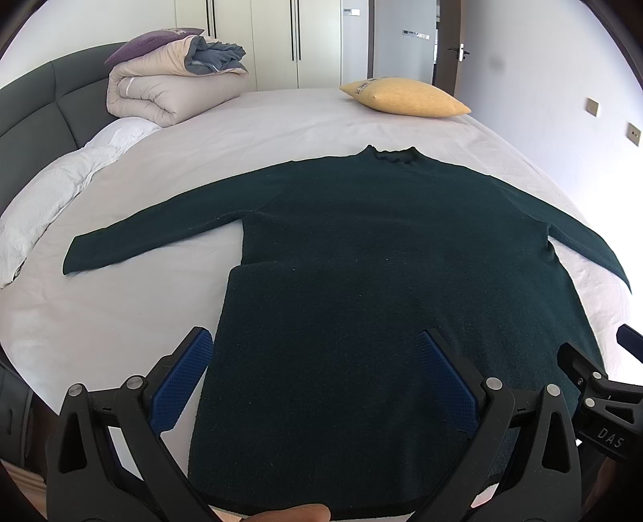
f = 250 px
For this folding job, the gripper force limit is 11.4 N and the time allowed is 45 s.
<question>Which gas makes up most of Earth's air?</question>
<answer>Nitrogen</answer>
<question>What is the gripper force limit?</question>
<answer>The gripper force limit is 11.4 N.</answer>
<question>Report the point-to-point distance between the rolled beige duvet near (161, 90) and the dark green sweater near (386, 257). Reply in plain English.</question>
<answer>The vector from the rolled beige duvet near (161, 90) to the dark green sweater near (386, 257) has a length of 119.3 centimeters.</answer>
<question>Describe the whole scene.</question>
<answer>A dark green long-sleeved top is spread out on a bed with a white sheet. Folded bedding and pillows lie around it, with cream cabinets and an open door in the background. Black gripper jaws with blue pads reach in from the bottom of the view.</answer>
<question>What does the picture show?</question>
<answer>A dark green long-sleeved top lies spread on a white-sheeted bed in front of black grippers with blue pads.</answer>
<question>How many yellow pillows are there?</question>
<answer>There is one yellow pillow.</answer>
